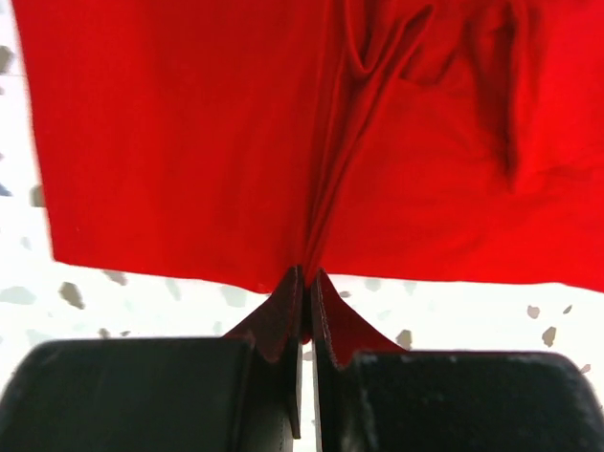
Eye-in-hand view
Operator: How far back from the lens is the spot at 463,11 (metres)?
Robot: approx. 0.167 m
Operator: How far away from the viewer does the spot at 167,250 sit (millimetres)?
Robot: approx. 205 mm
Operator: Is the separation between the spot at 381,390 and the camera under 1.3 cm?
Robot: no
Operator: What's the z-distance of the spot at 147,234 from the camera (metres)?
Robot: approx. 0.200 m
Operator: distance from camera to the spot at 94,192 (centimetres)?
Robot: approx. 18.9 cm
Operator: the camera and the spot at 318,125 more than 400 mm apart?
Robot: no
